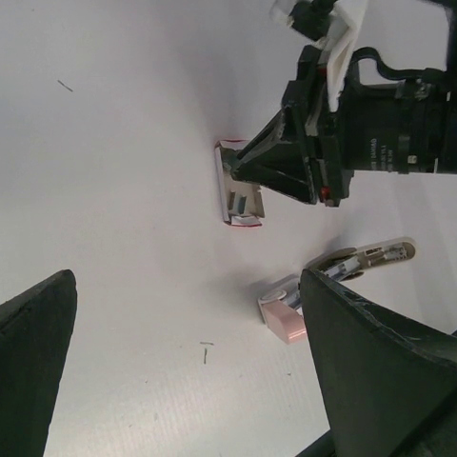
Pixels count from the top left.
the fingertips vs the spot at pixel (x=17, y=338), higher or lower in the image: higher
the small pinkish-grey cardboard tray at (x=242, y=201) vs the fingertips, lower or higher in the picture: higher
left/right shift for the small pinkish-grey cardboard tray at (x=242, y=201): right by 1.8 inches
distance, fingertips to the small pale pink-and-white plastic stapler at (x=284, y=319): 7.2 inches
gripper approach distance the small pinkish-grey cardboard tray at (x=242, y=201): 6.9 inches
